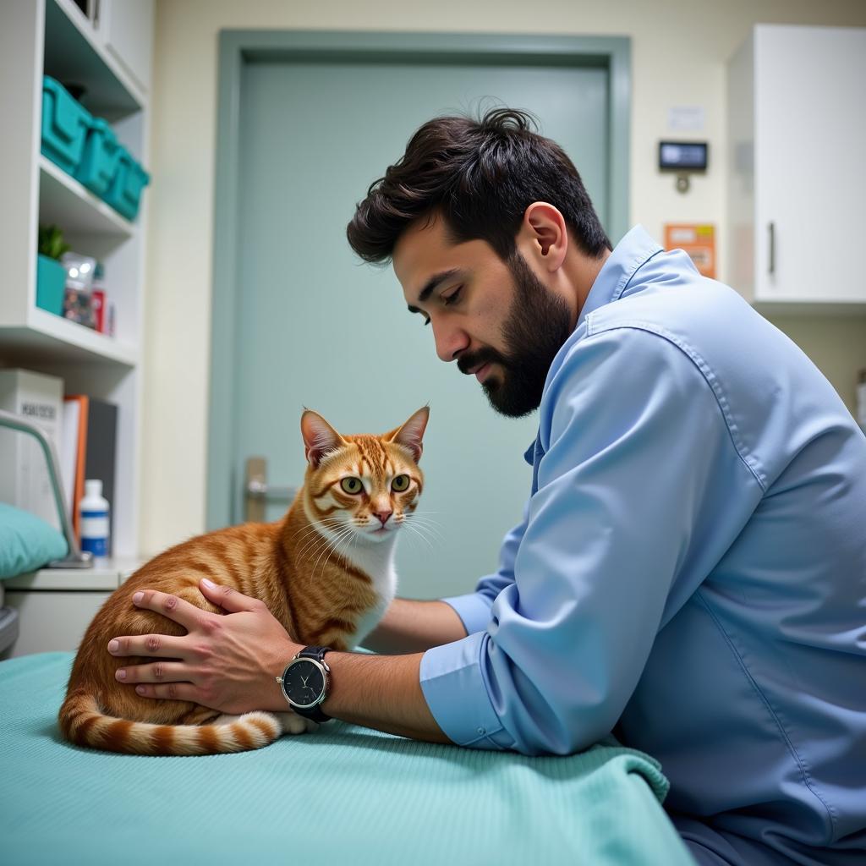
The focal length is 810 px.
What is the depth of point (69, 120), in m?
2.05
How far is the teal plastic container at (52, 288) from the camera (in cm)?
204.9
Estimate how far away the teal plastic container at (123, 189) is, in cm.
247.1
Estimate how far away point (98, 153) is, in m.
2.21
